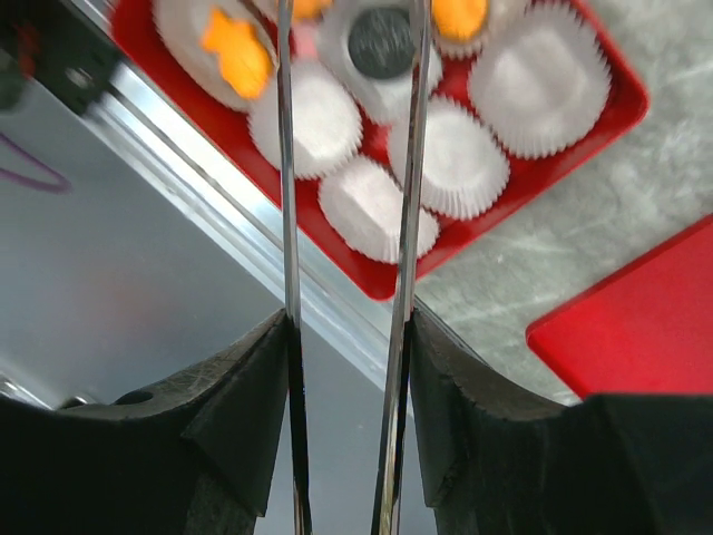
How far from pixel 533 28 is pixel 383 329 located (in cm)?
25.5

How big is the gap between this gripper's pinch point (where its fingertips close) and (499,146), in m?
0.184

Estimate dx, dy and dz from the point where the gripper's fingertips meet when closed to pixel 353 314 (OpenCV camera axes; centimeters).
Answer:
(-0.5, 2.6, 24.6)

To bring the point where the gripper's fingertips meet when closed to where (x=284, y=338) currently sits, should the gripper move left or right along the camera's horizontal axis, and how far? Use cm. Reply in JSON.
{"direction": "left", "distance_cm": 1.9}

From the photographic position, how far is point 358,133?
29.3 cm

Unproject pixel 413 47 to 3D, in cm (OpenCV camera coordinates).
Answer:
(3.0, -13.4, 26.9)

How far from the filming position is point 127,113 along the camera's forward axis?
0.353m

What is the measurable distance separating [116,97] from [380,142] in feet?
0.725

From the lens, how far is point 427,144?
0.306 metres

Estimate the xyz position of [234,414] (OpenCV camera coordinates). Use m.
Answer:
(-0.025, 0.028, 0.083)

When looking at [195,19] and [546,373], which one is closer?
[195,19]

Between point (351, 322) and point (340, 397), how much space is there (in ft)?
0.312

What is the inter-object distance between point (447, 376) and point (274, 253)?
313 mm

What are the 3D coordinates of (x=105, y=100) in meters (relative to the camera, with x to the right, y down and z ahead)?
(-0.211, -0.133, 0.352)

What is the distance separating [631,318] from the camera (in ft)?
1.090

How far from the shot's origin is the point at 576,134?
266 mm

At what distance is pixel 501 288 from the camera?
13.74 inches

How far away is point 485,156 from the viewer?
291 mm

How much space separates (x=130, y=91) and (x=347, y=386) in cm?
32.1

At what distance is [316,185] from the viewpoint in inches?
12.96

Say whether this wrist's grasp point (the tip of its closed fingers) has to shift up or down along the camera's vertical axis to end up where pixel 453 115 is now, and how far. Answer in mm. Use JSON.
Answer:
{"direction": "up", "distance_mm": 116}

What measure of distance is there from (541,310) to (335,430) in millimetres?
254

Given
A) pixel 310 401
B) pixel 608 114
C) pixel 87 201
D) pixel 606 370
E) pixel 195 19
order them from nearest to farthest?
pixel 608 114
pixel 195 19
pixel 606 370
pixel 87 201
pixel 310 401

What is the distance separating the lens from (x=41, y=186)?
408 millimetres

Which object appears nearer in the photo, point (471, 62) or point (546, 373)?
point (471, 62)

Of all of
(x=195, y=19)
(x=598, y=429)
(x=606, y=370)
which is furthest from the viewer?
(x=606, y=370)

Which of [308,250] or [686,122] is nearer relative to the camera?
[686,122]
